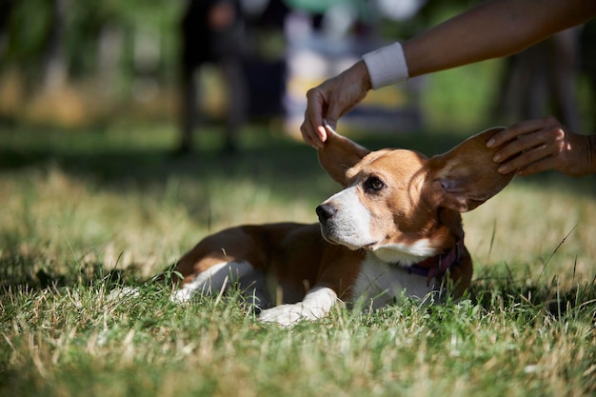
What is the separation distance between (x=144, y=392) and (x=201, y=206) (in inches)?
134

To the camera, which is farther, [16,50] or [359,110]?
[16,50]

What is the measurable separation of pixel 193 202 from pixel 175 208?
328mm

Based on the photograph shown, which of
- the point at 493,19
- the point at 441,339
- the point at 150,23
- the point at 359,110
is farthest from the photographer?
the point at 150,23

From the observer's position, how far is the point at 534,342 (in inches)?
94.7

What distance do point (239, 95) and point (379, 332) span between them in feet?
22.0

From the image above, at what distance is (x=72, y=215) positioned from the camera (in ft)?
14.7

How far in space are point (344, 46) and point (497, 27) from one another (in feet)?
34.4

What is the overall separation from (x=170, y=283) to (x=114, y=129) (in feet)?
31.5

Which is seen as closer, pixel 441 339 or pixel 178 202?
pixel 441 339

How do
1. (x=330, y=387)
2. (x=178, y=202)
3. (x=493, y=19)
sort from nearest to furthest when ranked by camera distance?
(x=330, y=387) < (x=493, y=19) < (x=178, y=202)

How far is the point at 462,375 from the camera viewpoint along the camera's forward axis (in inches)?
80.0

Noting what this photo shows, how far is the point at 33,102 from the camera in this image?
12641 mm

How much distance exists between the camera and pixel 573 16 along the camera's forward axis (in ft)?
9.62

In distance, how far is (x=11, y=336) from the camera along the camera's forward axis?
2.27 m

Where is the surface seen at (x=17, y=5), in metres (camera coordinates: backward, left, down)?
(-11.60, 4.46, -3.07)

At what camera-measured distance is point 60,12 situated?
51.5ft

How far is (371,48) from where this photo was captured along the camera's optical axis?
1377 centimetres

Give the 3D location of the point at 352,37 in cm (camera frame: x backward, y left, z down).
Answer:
(-1532, -115, -338)

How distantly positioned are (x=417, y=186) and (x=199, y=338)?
1.11m

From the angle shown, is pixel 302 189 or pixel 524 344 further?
pixel 302 189

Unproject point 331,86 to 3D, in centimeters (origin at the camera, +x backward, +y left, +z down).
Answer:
(-299, -14, -46)

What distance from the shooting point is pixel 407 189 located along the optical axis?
283cm
